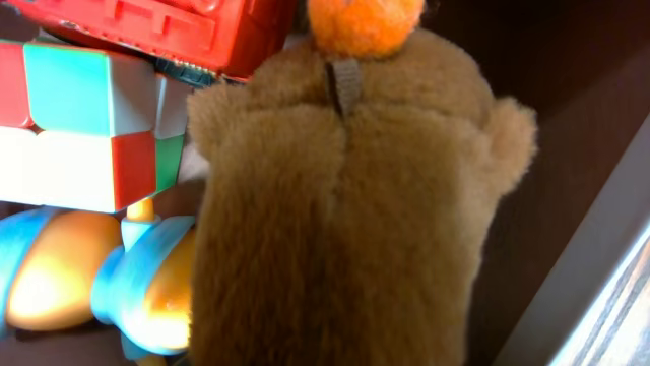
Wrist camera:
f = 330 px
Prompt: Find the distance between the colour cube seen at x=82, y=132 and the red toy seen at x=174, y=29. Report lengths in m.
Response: approximately 0.047m

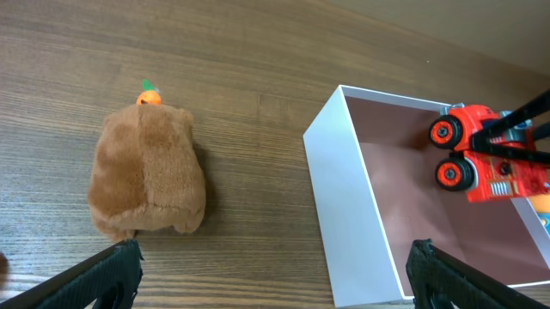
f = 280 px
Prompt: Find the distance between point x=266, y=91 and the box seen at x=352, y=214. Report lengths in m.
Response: approximately 0.199m

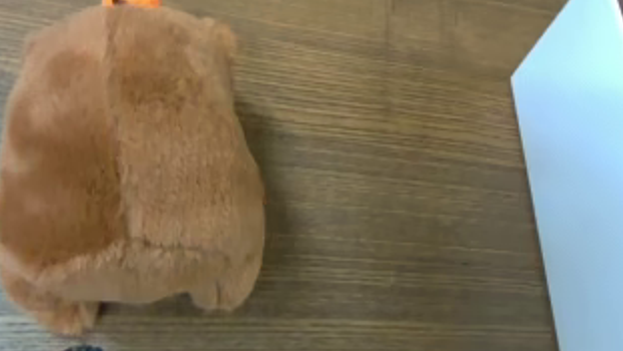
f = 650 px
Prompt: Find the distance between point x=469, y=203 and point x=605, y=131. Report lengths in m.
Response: approximately 0.076m

